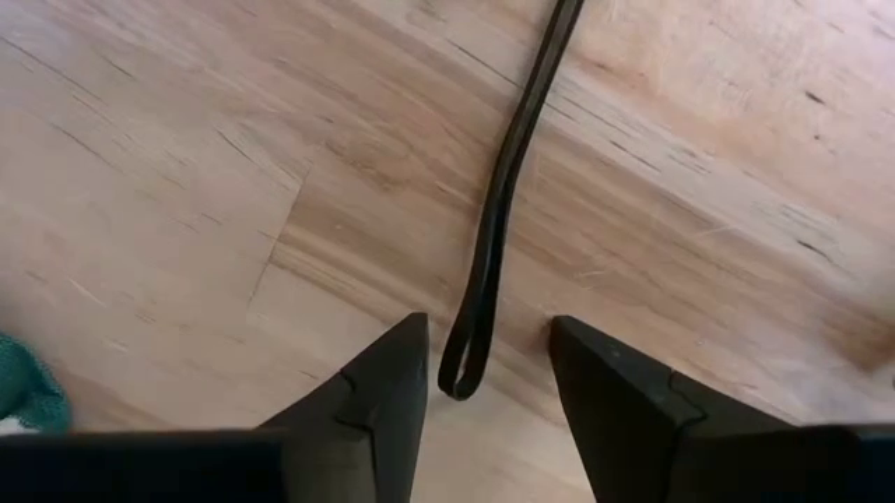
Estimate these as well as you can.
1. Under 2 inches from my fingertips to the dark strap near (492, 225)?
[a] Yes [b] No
a
